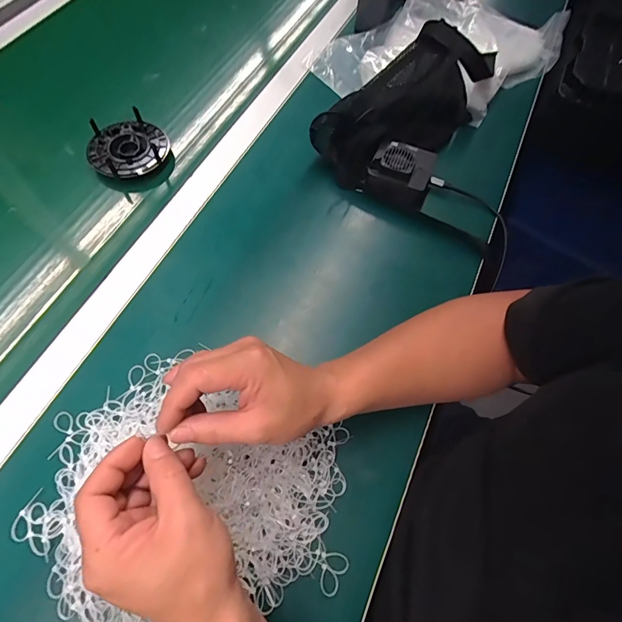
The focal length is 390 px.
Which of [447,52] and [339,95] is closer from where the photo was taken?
[447,52]

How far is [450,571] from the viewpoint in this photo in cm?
29.5

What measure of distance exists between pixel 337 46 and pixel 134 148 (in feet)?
1.09

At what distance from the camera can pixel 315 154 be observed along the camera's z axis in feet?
1.62

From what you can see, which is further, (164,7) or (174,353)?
(164,7)

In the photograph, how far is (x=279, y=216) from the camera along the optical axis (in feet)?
1.58

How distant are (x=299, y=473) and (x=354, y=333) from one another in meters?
0.15

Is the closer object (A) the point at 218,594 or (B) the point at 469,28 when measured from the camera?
(A) the point at 218,594

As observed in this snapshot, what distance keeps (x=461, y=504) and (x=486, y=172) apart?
0.55 meters

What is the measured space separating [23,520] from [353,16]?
731 mm

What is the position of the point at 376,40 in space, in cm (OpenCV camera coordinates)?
(9.6, -39.2, 57.2)

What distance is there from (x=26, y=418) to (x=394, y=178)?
1.952ft

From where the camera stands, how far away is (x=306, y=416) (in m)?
0.29

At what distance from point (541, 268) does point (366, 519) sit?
925 mm

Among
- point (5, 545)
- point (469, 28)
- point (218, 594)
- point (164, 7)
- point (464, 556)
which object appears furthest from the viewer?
point (164, 7)

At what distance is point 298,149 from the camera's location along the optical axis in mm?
493

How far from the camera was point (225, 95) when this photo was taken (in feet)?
1.86

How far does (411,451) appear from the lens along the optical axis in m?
0.38

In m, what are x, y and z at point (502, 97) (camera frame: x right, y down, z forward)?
(0.297, -0.331, 0.610)

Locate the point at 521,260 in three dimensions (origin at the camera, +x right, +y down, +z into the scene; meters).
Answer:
(0.549, -0.132, 1.028)

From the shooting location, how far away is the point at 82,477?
0.34 metres

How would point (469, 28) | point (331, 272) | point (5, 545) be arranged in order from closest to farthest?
point (5, 545)
point (331, 272)
point (469, 28)

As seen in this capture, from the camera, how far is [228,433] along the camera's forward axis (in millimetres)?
274
